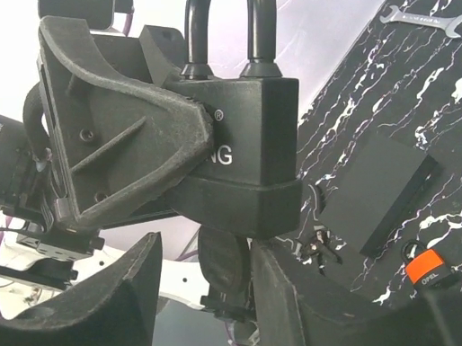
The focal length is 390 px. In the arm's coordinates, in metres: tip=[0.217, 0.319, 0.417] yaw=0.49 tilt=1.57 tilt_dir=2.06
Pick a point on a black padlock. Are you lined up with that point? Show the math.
Black padlock: at (238, 195)
Where the gripper would land if lowered vertically: (207, 238)
Error right in the image ~ 0.033 m
Error up in the image ~ -0.006 m (as if seen from straight overhead; perspective puts the point's pixel above the landing spot)
Image right, in the arm's axes = (cos(yaw), sin(yaw)) = (cos(0.49), sin(0.49)) = (0.882, 0.471)
Image up, in the arm's axes = (-sin(yaw), cos(yaw)) = (-0.471, 0.882)
Move = error right * image right + error up * image up = 0.033 * (0.882, 0.471) + (-0.006) * (-0.471, 0.882) = (0.032, 0.010) m
Goal = tip + move = (0.217, 0.319) + (0.032, 0.010) = (0.249, 0.329) m
Length of the move = sqrt(0.032**2 + 0.010**2) = 0.034 m
Lined up (within 0.02 m)? 0.034 >= 0.02, so no
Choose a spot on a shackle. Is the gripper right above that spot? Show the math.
Shackle: at (262, 67)
Where the gripper would land if lowered vertically: (207, 238)
Error right in the image ~ 0.059 m
Error up in the image ~ 0.019 m
Image right, in the arm's axes = (cos(yaw), sin(yaw)) = (cos(0.49), sin(0.49)) = (0.882, 0.471)
Image up, in the arm's axes = (-sin(yaw), cos(yaw)) = (-0.471, 0.882)
Move = error right * image right + error up * image up = 0.059 * (0.882, 0.471) + 0.019 * (-0.471, 0.882) = (0.043, 0.045) m
Goal = tip + move = (0.217, 0.319) + (0.043, 0.045) = (0.260, 0.364) m
Length of the move = sqrt(0.043**2 + 0.045**2) = 0.062 m
Lined up (within 0.02 m)? 0.062 >= 0.02, so no
